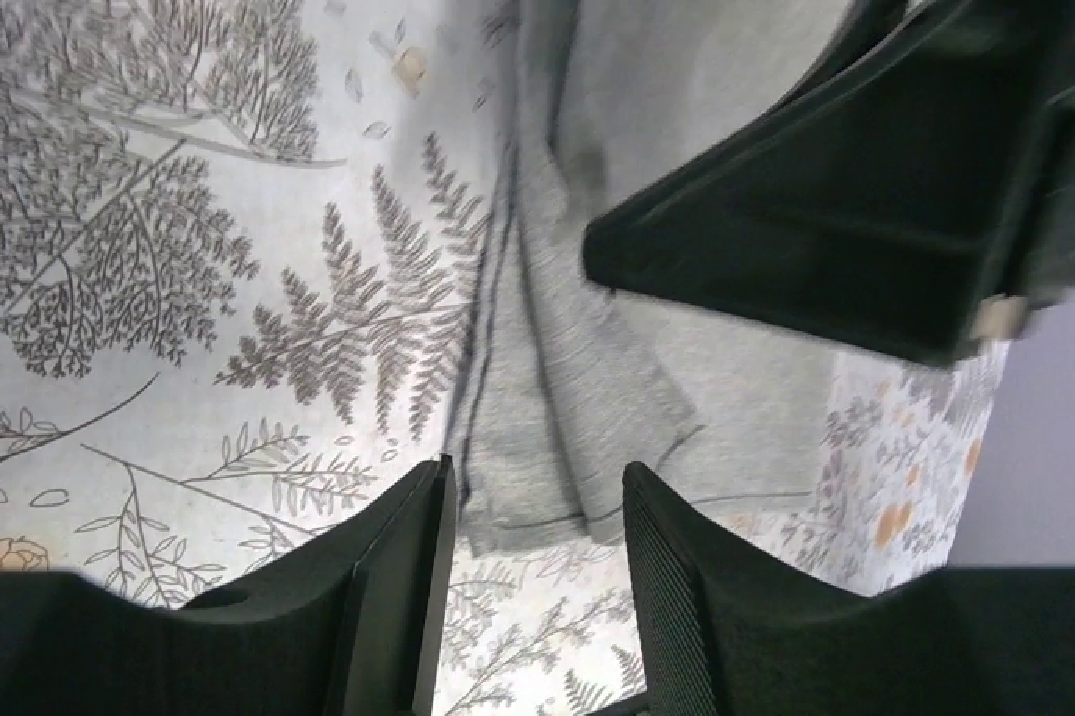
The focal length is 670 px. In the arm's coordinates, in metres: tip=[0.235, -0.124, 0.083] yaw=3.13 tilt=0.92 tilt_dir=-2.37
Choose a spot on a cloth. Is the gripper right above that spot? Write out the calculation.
Cloth: at (616, 379)
Going straight down, the gripper lands at: (372, 396)
Error right in the image: about 0.096 m
Error up in the image: about -0.010 m, after correcting for the viewing angle (in raw pixels, the point is above the landing spot)
Image right, in the arm's axes = (cos(yaw), sin(yaw)) = (cos(3.13), sin(3.13)) = (-1.000, 0.012)
Image up, in the arm's axes = (-sin(yaw), cos(yaw)) = (-0.012, -1.000)
Move = error right * image right + error up * image up = 0.096 * (-1.000, 0.012) + (-0.010) * (-0.012, -1.000) = (-0.096, 0.011) m
Goal = tip + move = (0.235, -0.124) + (-0.096, 0.011) = (0.139, -0.113) m
Length of the move = sqrt((-0.096)^2 + 0.011^2) = 0.097 m
Lined up (within 0.02 m)? 0.097 >= 0.02, so no
